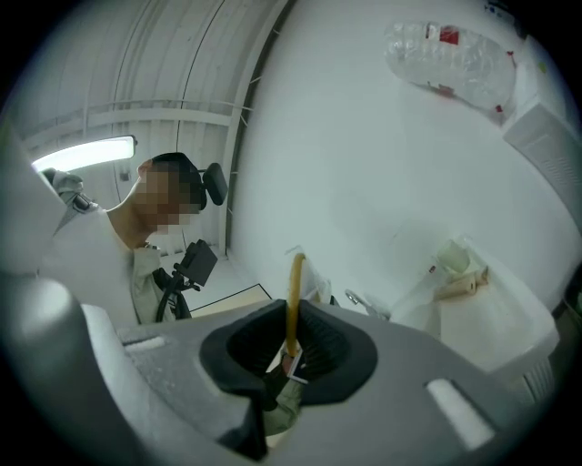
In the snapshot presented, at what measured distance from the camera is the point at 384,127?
43.1 centimetres

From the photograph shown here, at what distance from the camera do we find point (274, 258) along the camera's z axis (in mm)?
1196

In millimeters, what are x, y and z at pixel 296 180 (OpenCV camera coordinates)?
(24, -323, 847)

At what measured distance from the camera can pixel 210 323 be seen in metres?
0.06

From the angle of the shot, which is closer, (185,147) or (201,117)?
(201,117)

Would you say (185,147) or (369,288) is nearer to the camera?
(369,288)

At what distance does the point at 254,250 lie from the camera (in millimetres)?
1473

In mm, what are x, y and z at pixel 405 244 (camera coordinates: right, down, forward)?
(458, 54, 472)

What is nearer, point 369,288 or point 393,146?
point 393,146

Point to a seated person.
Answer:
(151, 265)

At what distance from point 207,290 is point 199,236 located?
809mm

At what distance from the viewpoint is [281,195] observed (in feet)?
3.22

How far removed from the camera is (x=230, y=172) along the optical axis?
1.44 meters

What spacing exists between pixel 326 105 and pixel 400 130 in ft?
1.40

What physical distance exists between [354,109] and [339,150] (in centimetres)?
21.7

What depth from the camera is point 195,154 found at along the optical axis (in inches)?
46.30

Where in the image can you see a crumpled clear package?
(450, 55)

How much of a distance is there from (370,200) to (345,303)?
59.3cm

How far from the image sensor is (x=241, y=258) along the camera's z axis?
1.81 metres
